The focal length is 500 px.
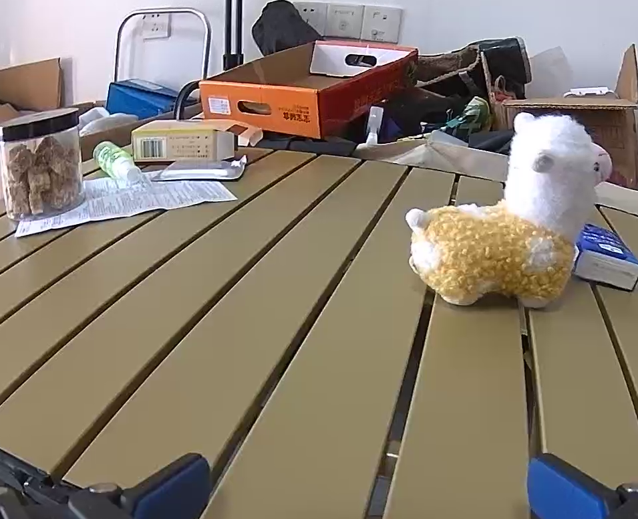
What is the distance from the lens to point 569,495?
0.10m

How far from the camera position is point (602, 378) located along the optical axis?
0.23 metres

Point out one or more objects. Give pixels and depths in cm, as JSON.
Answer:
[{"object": "paper sheet", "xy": [127, 203], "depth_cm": 45.0}]

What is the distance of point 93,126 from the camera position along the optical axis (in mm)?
907

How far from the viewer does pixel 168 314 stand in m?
0.28

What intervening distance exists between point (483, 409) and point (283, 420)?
0.296 feet

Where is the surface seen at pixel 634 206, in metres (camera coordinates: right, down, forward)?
(0.412, -0.084, 0.565)

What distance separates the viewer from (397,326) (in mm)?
271

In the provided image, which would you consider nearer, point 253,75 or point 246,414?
point 246,414

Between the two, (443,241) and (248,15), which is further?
(248,15)

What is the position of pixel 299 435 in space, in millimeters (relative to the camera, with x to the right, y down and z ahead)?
(-9, 70, 192)

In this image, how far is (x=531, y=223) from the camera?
0.27m

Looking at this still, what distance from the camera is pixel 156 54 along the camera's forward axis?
48.73 inches

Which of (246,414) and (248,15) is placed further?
(248,15)

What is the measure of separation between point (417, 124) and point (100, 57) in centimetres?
104.2

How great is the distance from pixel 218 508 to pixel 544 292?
22.6 cm

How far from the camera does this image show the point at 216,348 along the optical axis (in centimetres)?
24.6

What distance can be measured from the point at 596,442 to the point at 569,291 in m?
0.16
